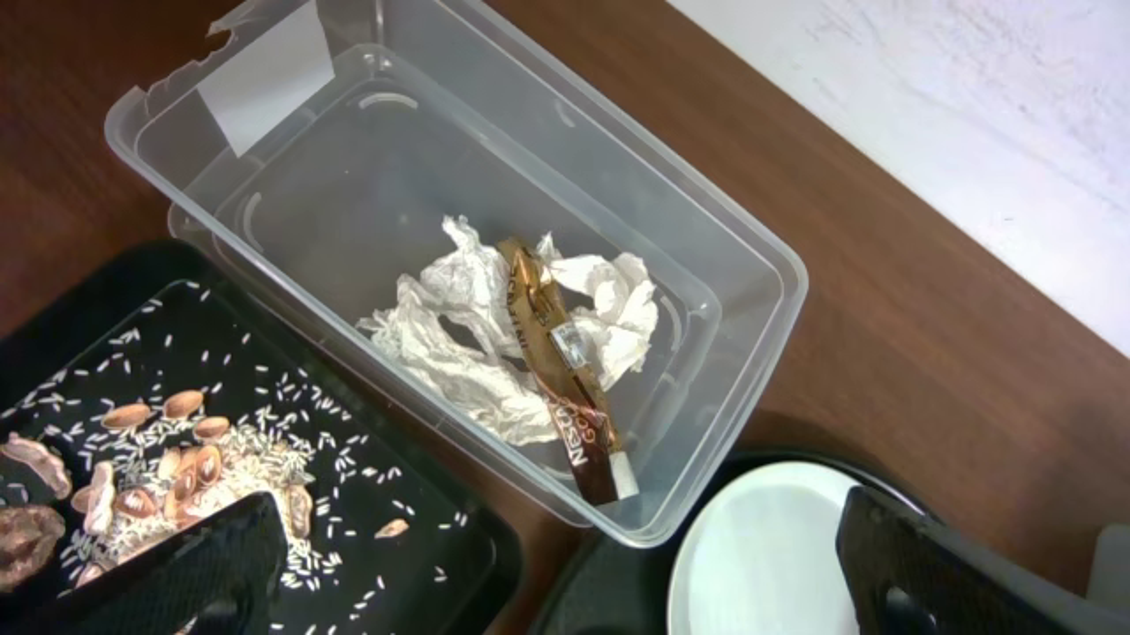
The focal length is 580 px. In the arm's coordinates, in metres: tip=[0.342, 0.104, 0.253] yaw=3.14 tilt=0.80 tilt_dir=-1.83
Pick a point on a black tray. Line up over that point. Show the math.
Black tray: pixel (159, 291)
Going straight down, the gripper lands at: (454, 506)
Error right in the image ≈ -0.175 m
Error up in the image ≈ 0.116 m
Image right, in the arm's axes = (cos(yaw), sin(yaw)) = (cos(3.14), sin(3.14)) = (-1.000, 0.002)
Image up, in the arm's axes = (-sin(yaw), cos(yaw)) = (-0.002, -1.000)
Move = error right × image right + error up × image up = -0.175 × (-1.000, 0.002) + 0.116 × (-0.002, -1.000) = (0.175, -0.116) m
Goal = tip + move = (0.342, 0.104) + (0.175, -0.116) = (0.517, -0.012) m
Length of the move = √(0.175² + (-0.116)²) = 0.210 m
Lined up before moving (within 0.02 m)? 0.210 ≥ 0.02, so no
